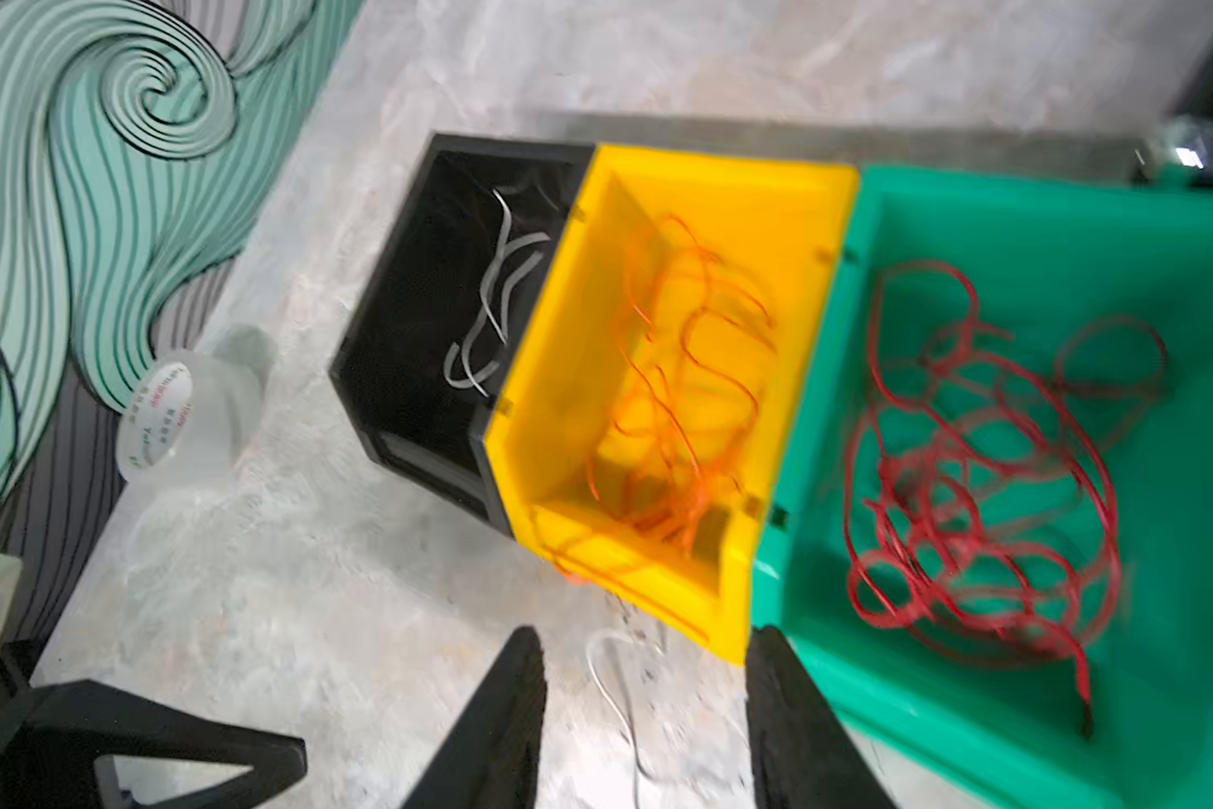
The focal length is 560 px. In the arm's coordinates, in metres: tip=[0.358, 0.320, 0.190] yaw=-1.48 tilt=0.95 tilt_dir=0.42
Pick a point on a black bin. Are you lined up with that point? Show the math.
Black bin: at (416, 314)
Going straight down, the gripper lands at: (802, 620)
Error right in the picture ≈ -0.195 m
Error up in the picture ≈ 0.152 m
Picture right, in the arm's axes = (cos(yaw), sin(yaw)) = (cos(-1.48), sin(-1.48)) = (0.091, -0.996)
Picture up, in the arm's axes = (-sin(yaw), cos(yaw)) = (0.996, 0.091)
Move = error right × picture right + error up × picture up = -0.195 × (0.091, -0.996) + 0.152 × (0.996, 0.091) = (0.134, 0.208) m
Goal = tip + move = (0.358, 0.320) + (0.134, 0.208) = (0.492, 0.528) m
Distance to move = √(0.134² + 0.208²) = 0.247 m
Lined up (within 0.02 m)? 0.247 ≥ 0.02, so no
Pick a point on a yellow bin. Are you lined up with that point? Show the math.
Yellow bin: at (764, 214)
Going straight down, the gripper lands at: (802, 620)
Error right in the picture ≈ 0.013 m, ignoring height (the point only appears left of the landing spot because of the viewpoint)
Error up in the picture ≈ 0.150 m
Picture right, in the arm's axes = (cos(yaw), sin(yaw)) = (cos(-1.48), sin(-1.48)) = (0.091, -0.996)
Picture up, in the arm's axes = (-sin(yaw), cos(yaw)) = (0.996, 0.091)
Move = error right × picture right + error up × picture up = 0.013 × (0.091, -0.996) + 0.150 × (0.996, 0.091) = (0.151, 0.001) m
Goal = tip + move = (0.358, 0.320) + (0.151, 0.001) = (0.509, 0.321) m
Distance to move = √(0.151² + 0.001²) = 0.151 m
Lined up (within 0.02 m)? 0.151 ≥ 0.02, so no
